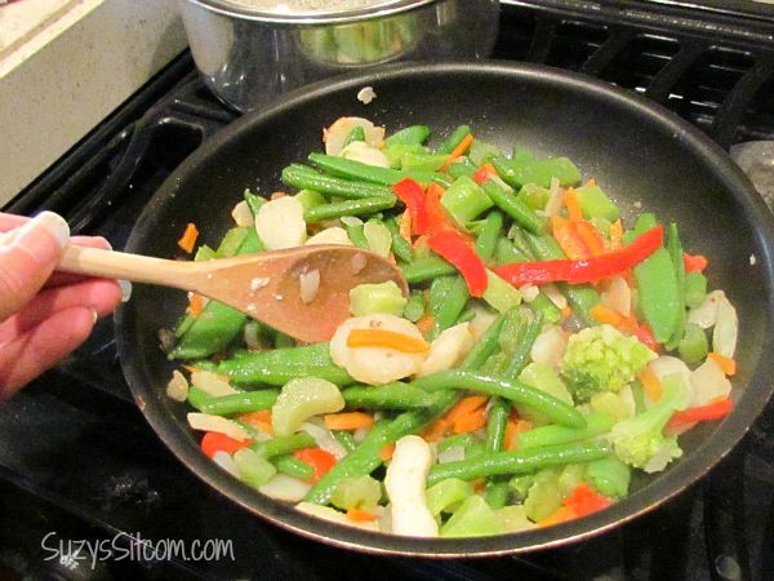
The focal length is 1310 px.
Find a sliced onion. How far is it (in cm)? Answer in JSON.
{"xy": [217, 425], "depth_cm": 55.8}
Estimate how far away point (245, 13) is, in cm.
63.1
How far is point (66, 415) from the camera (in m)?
0.59
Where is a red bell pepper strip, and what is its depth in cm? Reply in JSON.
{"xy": [586, 265], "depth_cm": 59.3}
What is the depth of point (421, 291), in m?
0.62
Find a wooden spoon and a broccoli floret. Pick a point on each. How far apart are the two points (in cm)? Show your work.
Wooden spoon: at (258, 282), depth ≈ 56.0 cm
Broccoli floret: at (649, 429), depth ≈ 52.4 cm
Gap in the image plane ≈ 17.1 cm
Depth gap = 56.0 - 52.4 = 3.6 cm
Straight-line distance = √(gap in the image plane² + depth gap²) = √(17.1² + 3.6²) = 17.5 cm
